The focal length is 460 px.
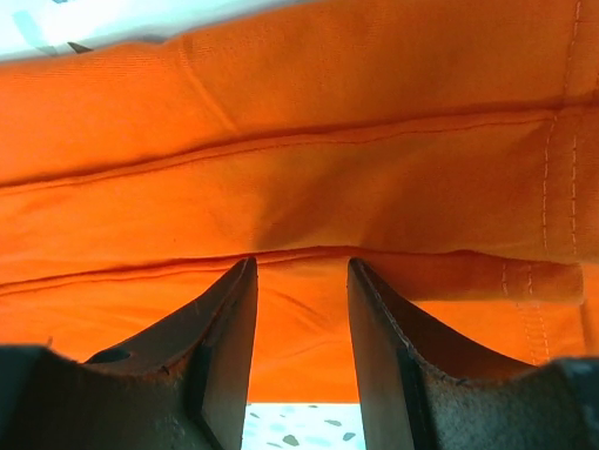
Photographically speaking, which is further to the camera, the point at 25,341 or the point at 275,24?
the point at 25,341

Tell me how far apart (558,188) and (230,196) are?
92 mm

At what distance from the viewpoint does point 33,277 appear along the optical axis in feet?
0.69

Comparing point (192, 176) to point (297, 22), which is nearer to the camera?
point (297, 22)

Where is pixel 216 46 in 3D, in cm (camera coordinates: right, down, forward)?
(-2.1, -4.5, 11.4)

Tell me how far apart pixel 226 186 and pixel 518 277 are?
9.0 cm

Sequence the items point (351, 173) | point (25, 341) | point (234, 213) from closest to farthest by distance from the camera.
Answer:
point (351, 173), point (234, 213), point (25, 341)

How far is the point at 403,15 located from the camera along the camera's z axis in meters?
0.10

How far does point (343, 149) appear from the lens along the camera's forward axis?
0.410 feet

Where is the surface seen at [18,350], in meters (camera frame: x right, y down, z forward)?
(-0.021, 0.009, 0.034)

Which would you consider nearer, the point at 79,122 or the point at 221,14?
the point at 221,14

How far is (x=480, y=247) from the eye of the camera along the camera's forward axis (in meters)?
0.13

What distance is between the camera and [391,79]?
11.1 cm

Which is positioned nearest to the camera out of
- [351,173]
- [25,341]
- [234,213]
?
[351,173]

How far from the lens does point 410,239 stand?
137 mm

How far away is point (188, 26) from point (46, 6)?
1.55 inches

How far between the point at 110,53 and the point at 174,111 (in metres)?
0.02

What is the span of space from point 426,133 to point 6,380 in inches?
4.13

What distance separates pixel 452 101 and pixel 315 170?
0.137 feet

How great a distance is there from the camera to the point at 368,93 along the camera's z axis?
114mm

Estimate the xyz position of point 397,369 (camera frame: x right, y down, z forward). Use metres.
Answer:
(0.015, 0.021, 0.069)

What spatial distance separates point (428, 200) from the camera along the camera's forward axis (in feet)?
0.42

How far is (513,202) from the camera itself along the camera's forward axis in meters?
0.12
